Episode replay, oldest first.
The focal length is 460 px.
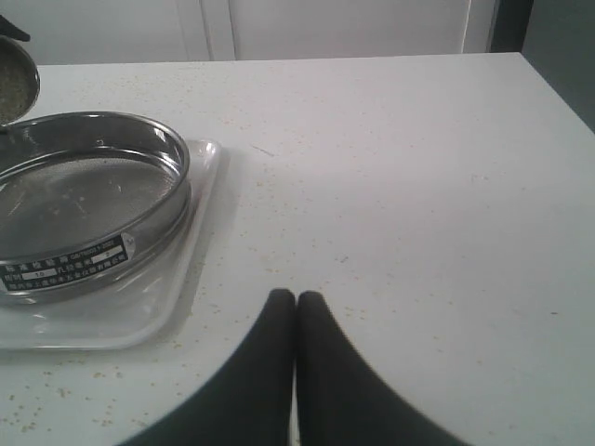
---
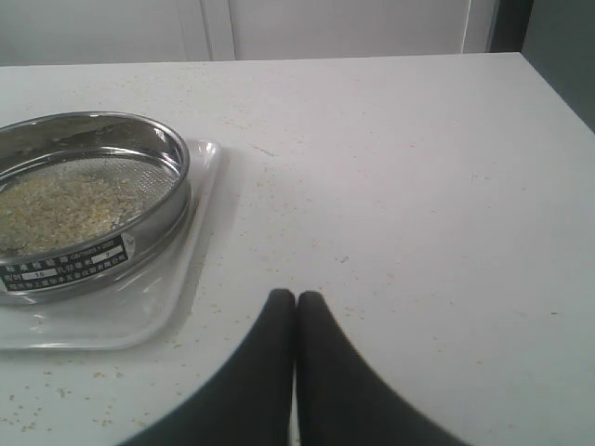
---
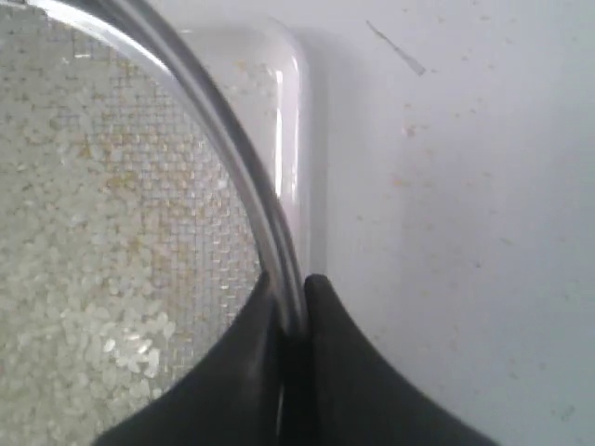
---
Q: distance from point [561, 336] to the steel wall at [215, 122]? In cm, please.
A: 18.6
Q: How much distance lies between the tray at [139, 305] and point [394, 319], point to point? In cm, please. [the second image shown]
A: 18.3
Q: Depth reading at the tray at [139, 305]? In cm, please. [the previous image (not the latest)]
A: 33.7
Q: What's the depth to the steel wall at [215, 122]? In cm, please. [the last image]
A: 9.5
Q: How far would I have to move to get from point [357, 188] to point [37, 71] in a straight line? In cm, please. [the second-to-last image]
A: 56.2
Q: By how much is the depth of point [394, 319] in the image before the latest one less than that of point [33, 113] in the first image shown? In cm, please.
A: 27.6
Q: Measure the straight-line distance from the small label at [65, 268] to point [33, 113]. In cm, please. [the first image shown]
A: 36.2
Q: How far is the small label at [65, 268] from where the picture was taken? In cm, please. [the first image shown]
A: 31.8
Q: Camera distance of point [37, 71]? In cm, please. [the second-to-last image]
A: 71.2
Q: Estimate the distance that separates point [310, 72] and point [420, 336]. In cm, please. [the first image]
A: 44.8
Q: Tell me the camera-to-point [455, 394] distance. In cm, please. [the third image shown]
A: 20.3
